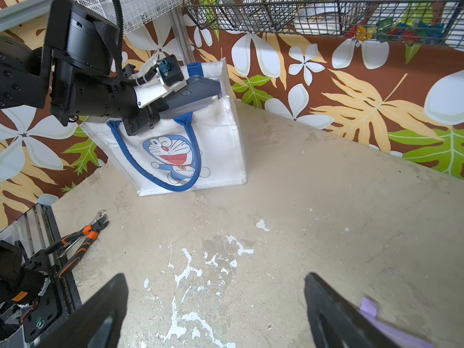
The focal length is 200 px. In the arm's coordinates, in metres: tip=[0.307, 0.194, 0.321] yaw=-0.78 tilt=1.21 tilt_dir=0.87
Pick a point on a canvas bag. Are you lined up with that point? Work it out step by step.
Canvas bag: pixel (207, 127)
Spot straight below the gripper: (256, 341)
Offset right in the image ≈ -0.042 m
Offset up in the image ≈ 0.290 m
Image right, in the arm's axes = (cos(yaw), sin(yaw)) = (cos(-0.78), sin(-0.78)) = (0.711, -0.703)
Image up, in the arm's axes = (-sin(yaw), cos(yaw)) = (0.703, 0.711)
Move = offset right × image right + offset up × image up = -0.042 × (0.711, -0.703) + 0.290 × (0.703, 0.711) = (0.174, 0.236) m
Goal = tip + move = (0.307, 0.194) + (0.174, 0.236) = (0.481, 0.430) m
Distance to move = √(0.174² + 0.236²) = 0.293 m
Lined up (within 0.02 m)? 0.293 ≥ 0.02, so no
